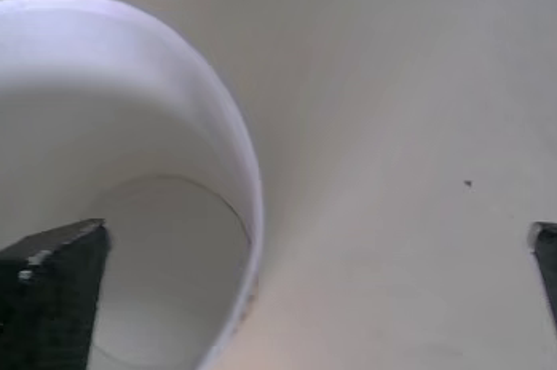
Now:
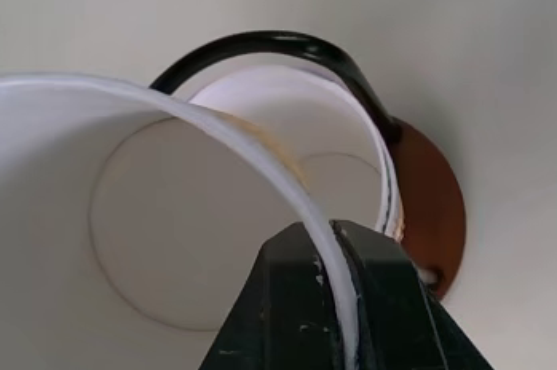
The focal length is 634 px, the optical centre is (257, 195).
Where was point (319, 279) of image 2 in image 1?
on the gripper
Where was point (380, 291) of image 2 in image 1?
on the gripper
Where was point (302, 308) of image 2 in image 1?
on the gripper
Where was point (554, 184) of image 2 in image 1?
out of view
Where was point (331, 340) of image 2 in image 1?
on the gripper
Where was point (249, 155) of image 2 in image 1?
moved
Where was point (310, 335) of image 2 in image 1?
on the gripper
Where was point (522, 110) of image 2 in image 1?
out of view
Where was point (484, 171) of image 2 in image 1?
out of view
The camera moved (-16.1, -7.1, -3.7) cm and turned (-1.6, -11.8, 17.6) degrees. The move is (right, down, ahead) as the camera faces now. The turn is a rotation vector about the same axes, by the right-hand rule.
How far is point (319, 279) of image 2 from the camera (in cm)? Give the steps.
In image 1: it moves with the camera, so can't triangulate
Depth ≈ 7.3 cm
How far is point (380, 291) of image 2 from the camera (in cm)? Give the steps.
In image 1: it moves with the camera, so can't triangulate
Depth ≈ 7.0 cm
